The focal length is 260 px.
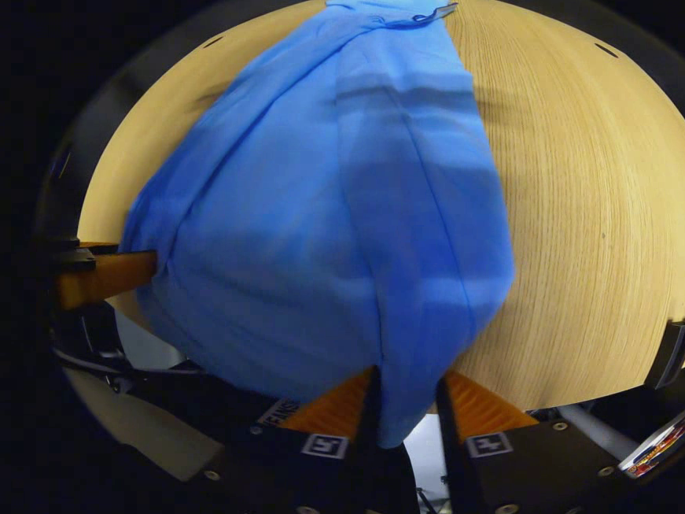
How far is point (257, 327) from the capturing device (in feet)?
0.475

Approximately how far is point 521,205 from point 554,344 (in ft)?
0.321

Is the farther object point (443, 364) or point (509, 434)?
point (443, 364)

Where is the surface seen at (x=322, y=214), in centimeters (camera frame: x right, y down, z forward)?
(-1.1, -2.6, 13.5)

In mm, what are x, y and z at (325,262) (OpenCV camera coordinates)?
(-9, 3, 132)

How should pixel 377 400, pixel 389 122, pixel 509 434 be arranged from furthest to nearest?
pixel 389 122, pixel 377 400, pixel 509 434

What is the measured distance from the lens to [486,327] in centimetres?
11.4

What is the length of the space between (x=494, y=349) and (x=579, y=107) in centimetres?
23.0

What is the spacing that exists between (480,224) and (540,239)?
0.132ft

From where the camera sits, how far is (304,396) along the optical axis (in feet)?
0.458

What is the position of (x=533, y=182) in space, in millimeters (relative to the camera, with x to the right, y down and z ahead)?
(109, -53, 111)

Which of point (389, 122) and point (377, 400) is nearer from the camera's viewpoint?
point (377, 400)

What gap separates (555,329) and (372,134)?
0.169m

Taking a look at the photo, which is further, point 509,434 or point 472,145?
point 472,145

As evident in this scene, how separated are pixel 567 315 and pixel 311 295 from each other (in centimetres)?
15.0

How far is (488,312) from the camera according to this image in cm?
11.0

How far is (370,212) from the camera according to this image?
0.125 m

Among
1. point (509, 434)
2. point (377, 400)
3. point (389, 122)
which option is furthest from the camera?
point (389, 122)

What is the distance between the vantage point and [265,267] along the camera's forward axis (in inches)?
5.49

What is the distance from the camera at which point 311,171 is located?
140mm

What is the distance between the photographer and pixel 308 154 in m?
0.141

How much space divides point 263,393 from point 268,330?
59 mm

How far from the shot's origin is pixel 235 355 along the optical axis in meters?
0.153
